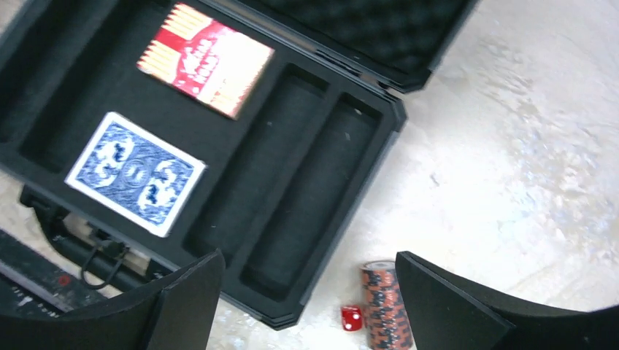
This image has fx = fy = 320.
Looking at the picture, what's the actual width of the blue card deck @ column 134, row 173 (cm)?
6.5
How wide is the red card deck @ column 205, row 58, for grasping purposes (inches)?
2.5
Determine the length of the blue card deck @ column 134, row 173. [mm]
92
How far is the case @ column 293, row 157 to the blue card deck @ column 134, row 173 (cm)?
12.4
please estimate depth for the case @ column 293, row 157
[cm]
25.4
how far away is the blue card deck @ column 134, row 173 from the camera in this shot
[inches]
9.7
